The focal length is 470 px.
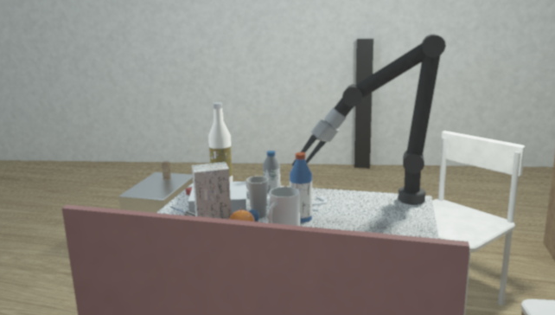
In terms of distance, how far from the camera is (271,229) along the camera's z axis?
92.8 centimetres

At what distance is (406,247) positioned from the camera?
87.0cm

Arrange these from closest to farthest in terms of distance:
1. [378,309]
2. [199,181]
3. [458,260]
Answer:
[458,260] < [378,309] < [199,181]

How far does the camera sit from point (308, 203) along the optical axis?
1357mm

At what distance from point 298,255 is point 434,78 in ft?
2.437

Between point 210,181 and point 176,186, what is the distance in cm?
165.5

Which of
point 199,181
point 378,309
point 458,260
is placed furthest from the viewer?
point 199,181

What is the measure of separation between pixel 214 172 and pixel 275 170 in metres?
0.335

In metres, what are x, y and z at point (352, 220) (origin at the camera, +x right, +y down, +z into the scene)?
(0.218, 0.183, 1.379)

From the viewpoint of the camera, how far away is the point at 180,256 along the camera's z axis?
100.0cm

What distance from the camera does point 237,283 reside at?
38.73 inches

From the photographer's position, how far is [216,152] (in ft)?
5.265

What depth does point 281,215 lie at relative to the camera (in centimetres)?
127.9

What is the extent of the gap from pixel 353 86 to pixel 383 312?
77.3cm

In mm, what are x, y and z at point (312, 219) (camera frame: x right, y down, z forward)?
(103, 182, 1389)

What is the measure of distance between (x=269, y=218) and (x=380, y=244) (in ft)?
1.412

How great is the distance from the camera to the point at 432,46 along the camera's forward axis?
4.379ft

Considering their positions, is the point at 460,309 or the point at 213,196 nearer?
the point at 460,309

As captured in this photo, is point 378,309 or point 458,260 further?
point 378,309

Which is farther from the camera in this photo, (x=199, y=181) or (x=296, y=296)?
(x=199, y=181)

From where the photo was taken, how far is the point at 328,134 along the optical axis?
151.8 cm

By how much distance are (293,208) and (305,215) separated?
0.310ft

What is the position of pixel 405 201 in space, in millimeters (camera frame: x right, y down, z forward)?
(400, 136, 1481)
